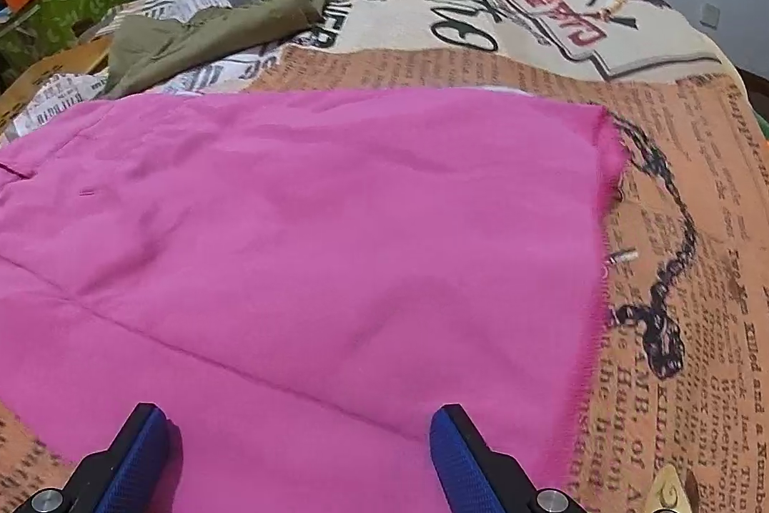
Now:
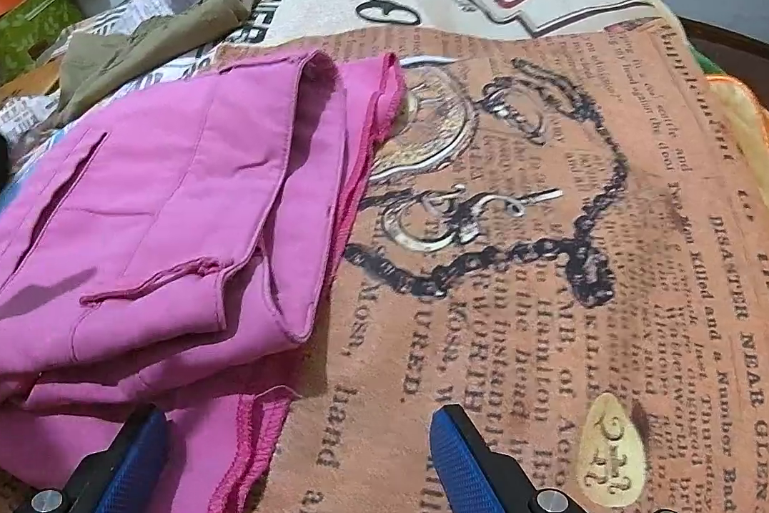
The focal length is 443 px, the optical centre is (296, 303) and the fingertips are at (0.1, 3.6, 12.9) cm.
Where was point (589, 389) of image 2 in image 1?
[655, 460]
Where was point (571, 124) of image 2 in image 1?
[644, 180]
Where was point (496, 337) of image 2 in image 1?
[581, 405]
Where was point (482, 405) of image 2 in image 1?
[562, 472]
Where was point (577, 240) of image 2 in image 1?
[653, 308]
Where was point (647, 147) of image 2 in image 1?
[711, 211]
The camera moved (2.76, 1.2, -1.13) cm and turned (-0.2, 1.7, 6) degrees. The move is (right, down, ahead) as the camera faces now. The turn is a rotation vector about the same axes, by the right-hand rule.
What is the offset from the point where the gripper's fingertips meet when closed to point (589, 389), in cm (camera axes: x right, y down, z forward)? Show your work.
Same point in image 1: (655, 460)
Lens distortion: too large to triangulate
Depth by eye ≈ 12.3 cm
Right of the camera ≈ 9.9 cm
Down from the camera ≈ 2.9 cm
From the fingertips = (right, down, depth) - fingertips = (9.9, 2.9, 12.3) - (0.1, 3.6, 12.9) = (9.8, -0.7, -0.6) cm
Is that point where the fingertips would close? no
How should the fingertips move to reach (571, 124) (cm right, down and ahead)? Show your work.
Same point in image 1: (644, 180)
Lens distortion: too large to triangulate
Depth by eye ≈ 20.9 cm
Right of the camera ≈ 16.3 cm
Down from the camera ≈ -10.6 cm
From the fingertips = (right, down, depth) - fingertips = (16.3, -10.6, 20.9) - (0.1, 3.6, 12.9) = (16.2, -14.2, 8.0) cm
Is that point where the fingertips would close? no
